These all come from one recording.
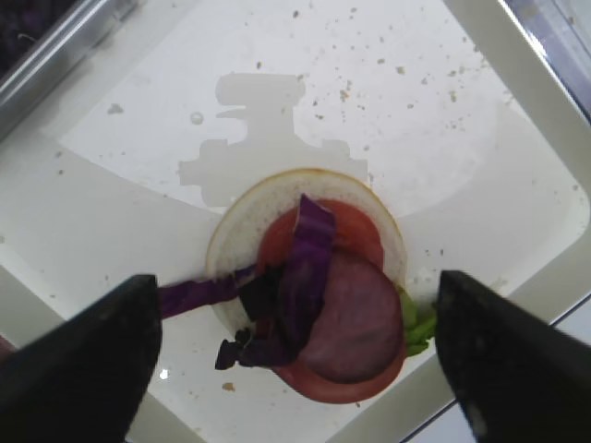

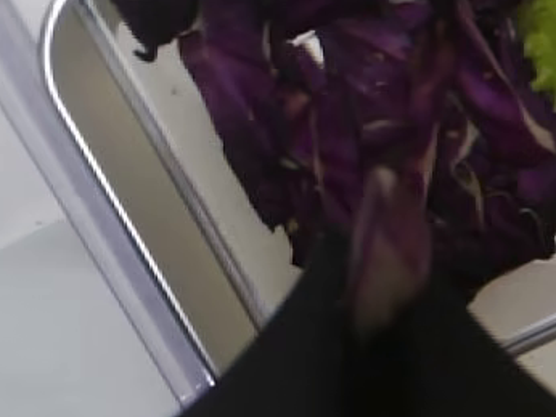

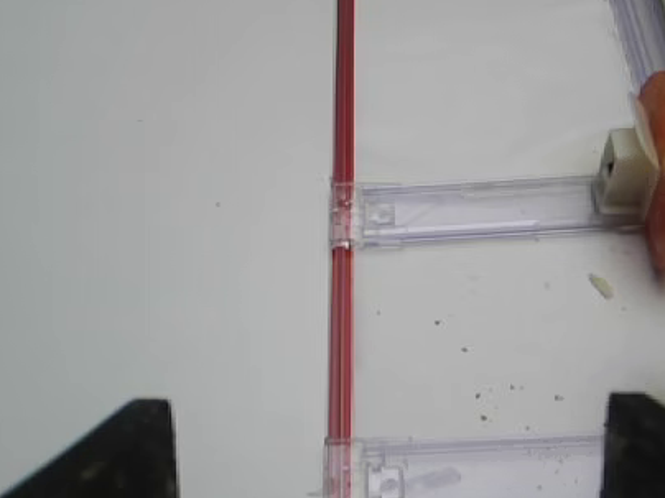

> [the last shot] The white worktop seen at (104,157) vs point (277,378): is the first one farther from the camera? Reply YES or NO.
YES
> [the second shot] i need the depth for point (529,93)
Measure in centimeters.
20.7
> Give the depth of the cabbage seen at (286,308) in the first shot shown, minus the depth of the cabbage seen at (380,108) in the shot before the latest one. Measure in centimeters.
-3.0
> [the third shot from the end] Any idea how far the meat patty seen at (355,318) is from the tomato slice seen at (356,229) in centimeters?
3.8
